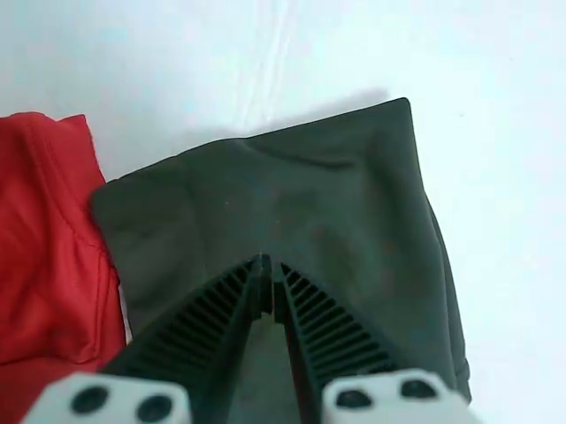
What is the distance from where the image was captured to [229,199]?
0.175 metres

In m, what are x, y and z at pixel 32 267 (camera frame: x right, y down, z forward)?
(-0.111, 0.024, 0.172)

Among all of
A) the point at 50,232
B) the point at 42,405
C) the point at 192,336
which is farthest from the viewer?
the point at 50,232

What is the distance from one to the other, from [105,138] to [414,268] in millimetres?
163

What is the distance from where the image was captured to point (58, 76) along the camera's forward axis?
7.29 inches

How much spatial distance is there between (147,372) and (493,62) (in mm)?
216

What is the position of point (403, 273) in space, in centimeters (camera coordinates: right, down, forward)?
(5.5, 3.0, 19.8)

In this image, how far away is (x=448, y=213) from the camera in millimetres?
218

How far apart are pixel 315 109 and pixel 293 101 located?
1.2 cm

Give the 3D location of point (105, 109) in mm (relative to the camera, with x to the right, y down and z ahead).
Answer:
(-88, -49, 190)

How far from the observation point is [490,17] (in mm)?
206

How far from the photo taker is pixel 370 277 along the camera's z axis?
0.198 m

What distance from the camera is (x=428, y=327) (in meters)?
0.198

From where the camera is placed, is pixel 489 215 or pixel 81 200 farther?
pixel 489 215

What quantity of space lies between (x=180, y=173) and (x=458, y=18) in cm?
16.0

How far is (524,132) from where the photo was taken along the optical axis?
21.7cm

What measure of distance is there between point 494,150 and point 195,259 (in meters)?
0.166

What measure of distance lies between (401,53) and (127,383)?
19.1 centimetres

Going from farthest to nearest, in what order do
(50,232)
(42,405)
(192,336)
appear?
(50,232), (192,336), (42,405)

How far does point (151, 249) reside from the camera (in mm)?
174

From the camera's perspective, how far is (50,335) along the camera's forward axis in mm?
177

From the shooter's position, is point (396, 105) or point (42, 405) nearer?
point (42, 405)

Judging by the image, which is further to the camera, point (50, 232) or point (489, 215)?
point (489, 215)
